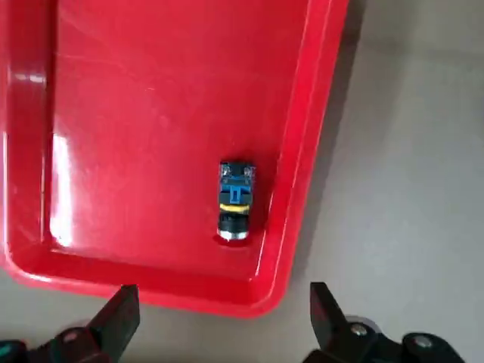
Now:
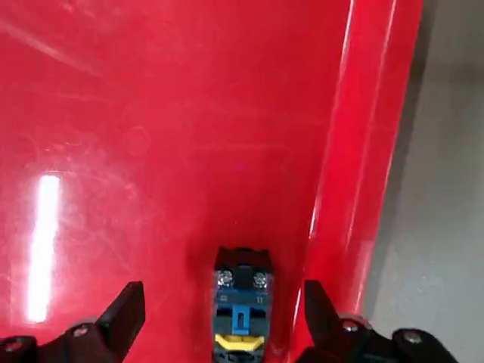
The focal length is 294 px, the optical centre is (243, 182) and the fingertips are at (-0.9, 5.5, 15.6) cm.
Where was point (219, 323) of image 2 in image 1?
[222, 197]
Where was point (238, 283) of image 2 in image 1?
[234, 173]
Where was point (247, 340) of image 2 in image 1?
[239, 206]
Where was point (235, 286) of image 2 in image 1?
[232, 174]
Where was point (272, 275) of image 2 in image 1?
[254, 169]
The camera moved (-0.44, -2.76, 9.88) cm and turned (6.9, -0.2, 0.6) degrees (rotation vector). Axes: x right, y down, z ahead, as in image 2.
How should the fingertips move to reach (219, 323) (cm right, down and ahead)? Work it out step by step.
Same point in image 1: (222, 197)
Lens distortion: small
Corrected for the turn = (222, 197) rotated by (-6.9, 0.2, -0.6) degrees = (223, 233)
Shift in y = 233 − 323 = -90 px
Pixels from centre = 233 − 182 = 51 px
Depth = (focal length × move down − pixels from centre × move ahead) ÷ shift = (294 × (-2.76) − 51 × 9.88) ÷ (-90) = (-811.44 − 503.88) ÷ (-90) = -1315.32 ÷ (-90) = 14.6 cm
Right of the camera = (x − centre x) × depth ÷ focal length = (219 − 243) × 14.6 ÷ 294 = -1.2 cm
Down from the camera = (y − centre y) × depth ÷ focal length = (323 − 182) × 14.6 ÷ 294 = 7.0 cm
Offset = (right, down, depth) − fingertips = (-1.2, 7.0, 14.6) − (-0.9, 5.5, 15.6) = (-0.3, 1.5, -1.0) cm
Between the fingers? maybe
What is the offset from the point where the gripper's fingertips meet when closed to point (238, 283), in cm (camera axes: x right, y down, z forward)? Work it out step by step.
Same point in image 1: (234, 173)
Lens distortion: small
Corrected for the turn = (234, 173) rotated by (-6.9, 0.2, -0.6) degrees = (235, 209)
Shift in y = 209 − 283 = -74 px
Pixels from centre = 209 − 182 = 27 px
Depth = (focal length × move down − pixels from centre × move ahead) ÷ shift = (294 × (-2.76) − 27 × 9.88) ÷ (-74) = (-811.44 − 266.76) ÷ (-74) = -1078.2 ÷ (-74) = 14.6 cm
Right of the camera = (x − centre x) × depth ÷ focal length = (238 − 243) × 14.6 ÷ 294 = -0.2 cm
Down from the camera = (y − centre y) × depth ÷ focal length = (283 − 182) × 14.6 ÷ 294 = 5.0 cm
Offset = (right, down, depth) − fingertips = (-0.2, 5.0, 14.6) − (-0.9, 5.5, 15.6) = (0.7, -0.5, -1.0) cm
Between the fingers? yes
